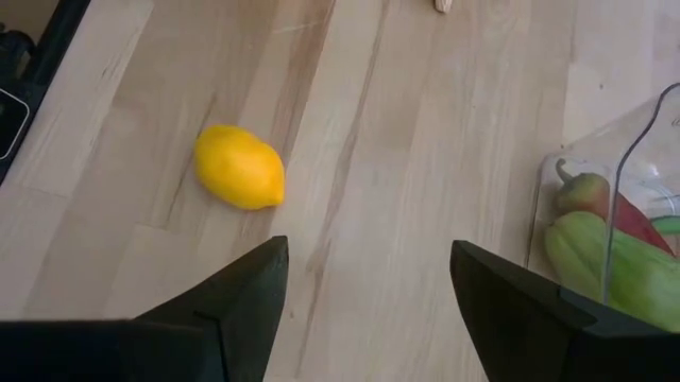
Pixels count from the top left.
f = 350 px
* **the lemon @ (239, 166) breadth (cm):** 4.7
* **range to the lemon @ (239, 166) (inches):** 8.6
